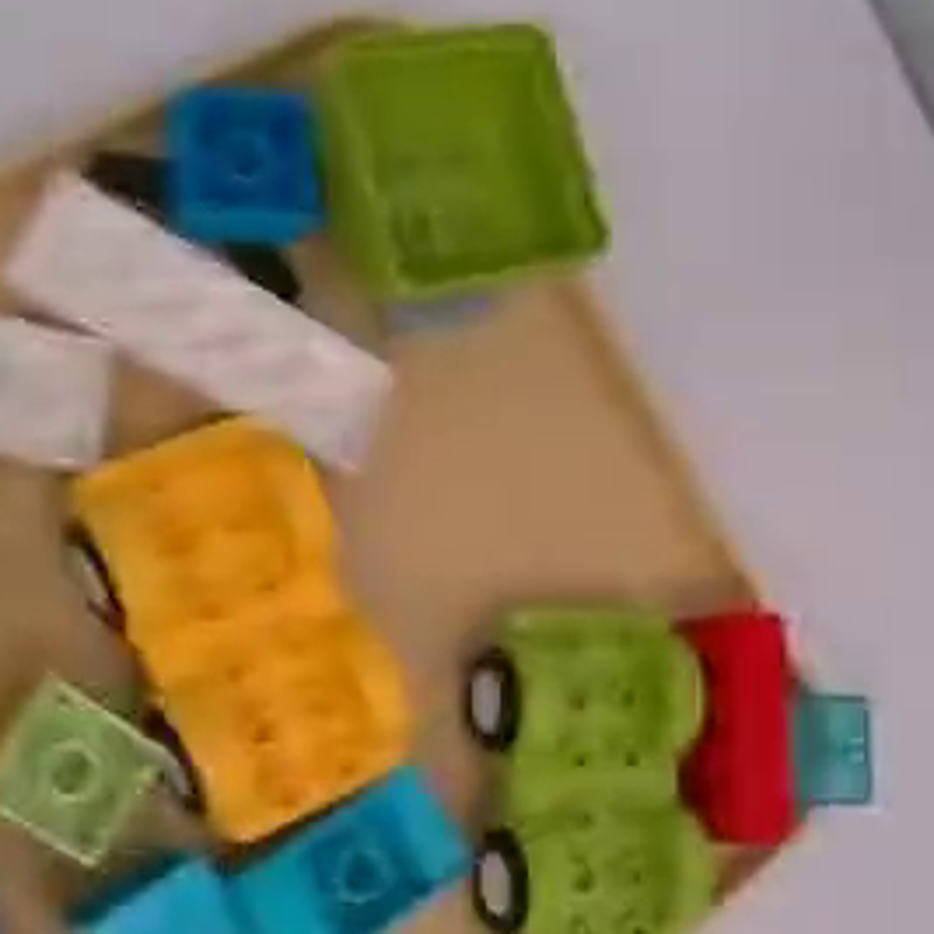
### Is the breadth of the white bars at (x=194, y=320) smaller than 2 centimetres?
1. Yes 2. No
2. No

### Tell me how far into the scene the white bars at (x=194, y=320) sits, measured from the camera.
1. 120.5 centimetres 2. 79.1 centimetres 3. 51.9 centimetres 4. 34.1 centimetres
4. 34.1 centimetres

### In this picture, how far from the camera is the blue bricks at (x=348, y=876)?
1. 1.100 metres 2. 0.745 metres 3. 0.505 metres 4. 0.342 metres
4. 0.342 metres

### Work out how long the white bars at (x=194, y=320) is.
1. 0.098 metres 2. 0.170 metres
1. 0.098 metres

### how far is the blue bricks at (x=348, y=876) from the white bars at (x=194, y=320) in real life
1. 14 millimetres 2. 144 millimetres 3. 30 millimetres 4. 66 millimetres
2. 144 millimetres

